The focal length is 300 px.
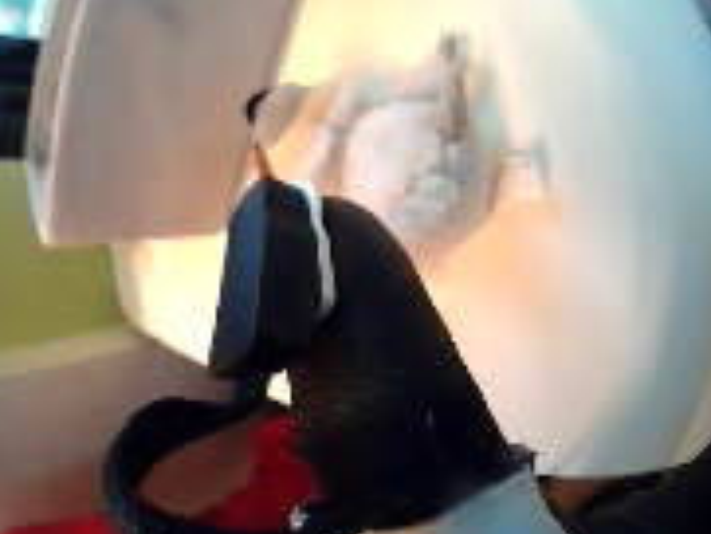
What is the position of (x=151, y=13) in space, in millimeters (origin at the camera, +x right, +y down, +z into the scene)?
(-109, -155, 112)

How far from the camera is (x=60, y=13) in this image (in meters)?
0.142

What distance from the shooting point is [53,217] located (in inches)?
5.29

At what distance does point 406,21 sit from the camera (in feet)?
0.566

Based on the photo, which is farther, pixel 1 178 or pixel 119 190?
pixel 1 178

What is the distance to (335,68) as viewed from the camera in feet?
0.656

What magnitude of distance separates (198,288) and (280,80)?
0.770 feet

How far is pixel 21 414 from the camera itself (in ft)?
0.772

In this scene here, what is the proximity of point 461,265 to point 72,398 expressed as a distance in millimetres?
497

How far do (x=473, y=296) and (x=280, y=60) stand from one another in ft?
0.754

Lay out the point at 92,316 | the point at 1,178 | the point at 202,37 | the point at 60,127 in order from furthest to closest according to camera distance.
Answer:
the point at 92,316, the point at 1,178, the point at 202,37, the point at 60,127

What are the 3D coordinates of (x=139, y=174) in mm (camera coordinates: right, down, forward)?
(-151, -64, 173)

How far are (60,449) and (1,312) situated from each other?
25.0 cm

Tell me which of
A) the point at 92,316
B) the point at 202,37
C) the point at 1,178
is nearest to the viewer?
the point at 202,37

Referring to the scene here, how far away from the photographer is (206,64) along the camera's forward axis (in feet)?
0.545

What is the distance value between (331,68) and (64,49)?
1.031 ft

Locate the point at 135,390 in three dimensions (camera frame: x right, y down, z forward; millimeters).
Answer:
(-319, 223, 395)

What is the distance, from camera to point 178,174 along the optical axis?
20.1cm

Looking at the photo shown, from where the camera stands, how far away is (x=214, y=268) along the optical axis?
11.48 inches

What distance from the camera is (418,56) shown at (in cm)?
17.6

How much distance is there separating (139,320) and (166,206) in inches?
11.46

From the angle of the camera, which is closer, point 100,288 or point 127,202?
point 127,202

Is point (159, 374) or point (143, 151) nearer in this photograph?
point (143, 151)
